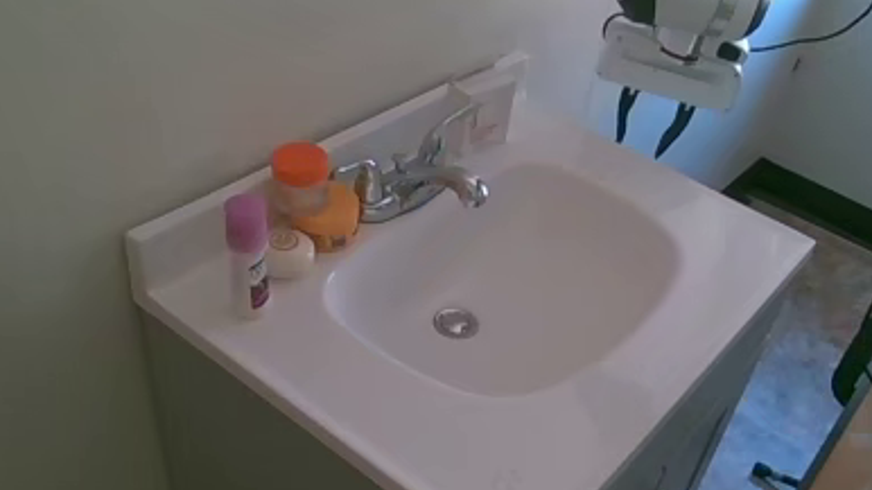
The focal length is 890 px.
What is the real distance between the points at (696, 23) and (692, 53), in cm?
12.4
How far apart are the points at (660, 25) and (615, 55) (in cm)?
15.9
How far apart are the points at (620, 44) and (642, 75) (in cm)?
5.5
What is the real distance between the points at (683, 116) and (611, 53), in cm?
14.1
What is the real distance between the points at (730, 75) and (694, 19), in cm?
18.0
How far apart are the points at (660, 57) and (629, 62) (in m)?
0.042
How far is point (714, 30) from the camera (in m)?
1.045
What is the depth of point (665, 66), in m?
1.201
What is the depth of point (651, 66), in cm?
120.1
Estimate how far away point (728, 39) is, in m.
1.063
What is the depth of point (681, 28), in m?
1.044
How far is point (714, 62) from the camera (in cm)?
117.4
